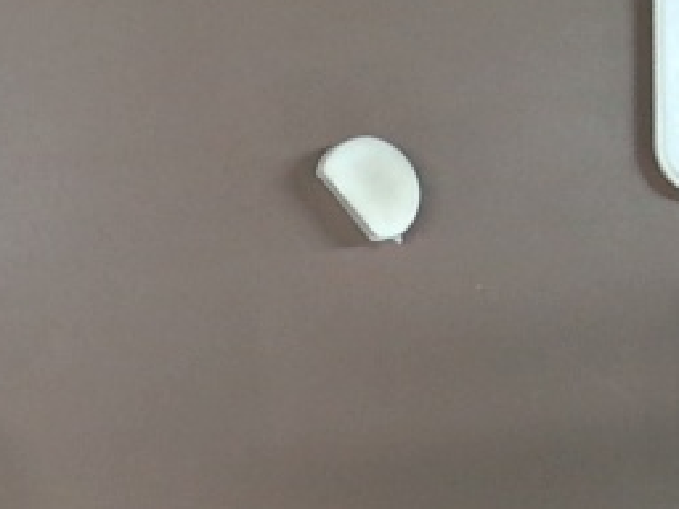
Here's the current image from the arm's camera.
Let me know the depth of the surface at (420, 88).
[A] 39 centimetres [B] 64 centimetres
[B]
please estimate depth for the surface at (131, 343)
[A] 119 centimetres [B] 61 centimetres
[B]
distance from camera to the surface at (330, 316)?
[A] 220 centimetres [B] 63 centimetres [C] 118 centimetres
[B]
